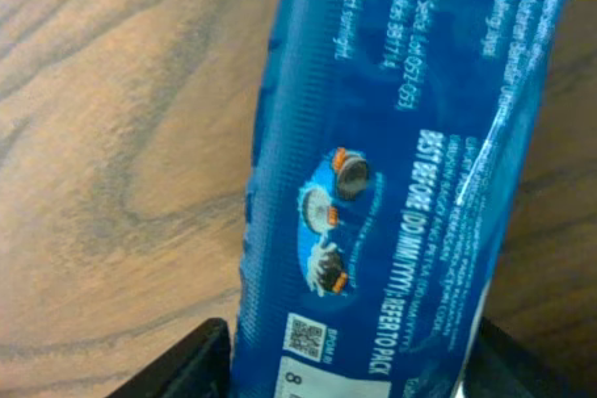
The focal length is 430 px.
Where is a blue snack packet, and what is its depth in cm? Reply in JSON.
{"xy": [402, 88], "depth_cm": 5.4}
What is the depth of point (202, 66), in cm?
11.0
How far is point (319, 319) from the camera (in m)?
0.061
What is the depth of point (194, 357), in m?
0.077
